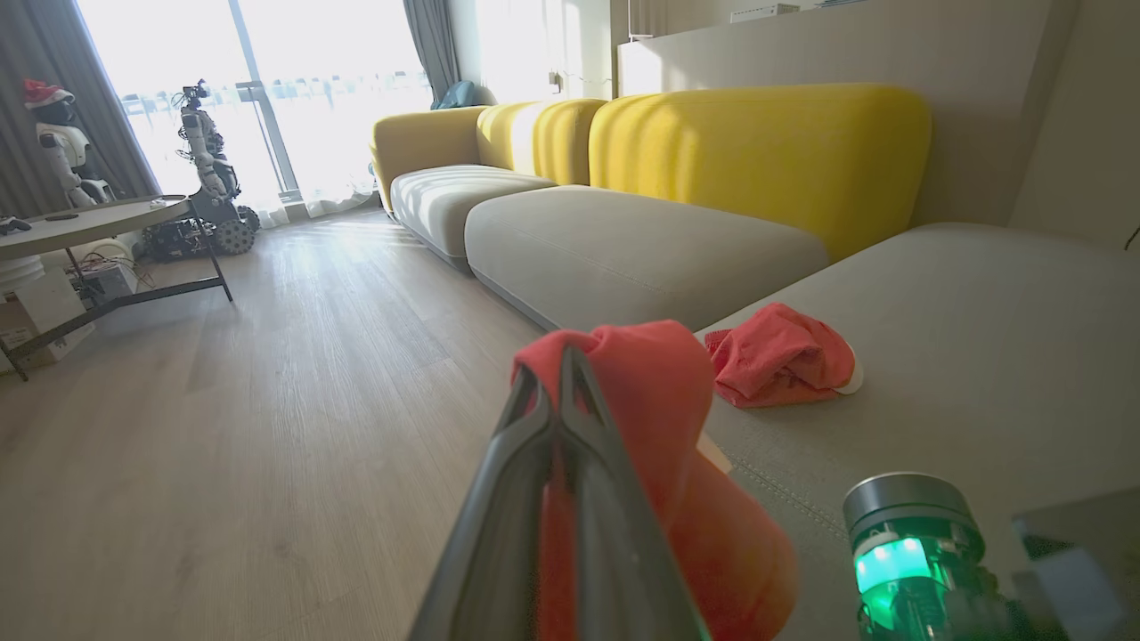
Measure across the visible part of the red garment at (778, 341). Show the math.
True size ≈ 11.5 cm
Endpoints: (773, 304), (787, 403)
Size in the image = √((787 - 773)² + (403 - 304)²) = 100 px
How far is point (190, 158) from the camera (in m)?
2.600
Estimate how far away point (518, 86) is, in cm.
281.4
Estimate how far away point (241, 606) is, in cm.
69.2
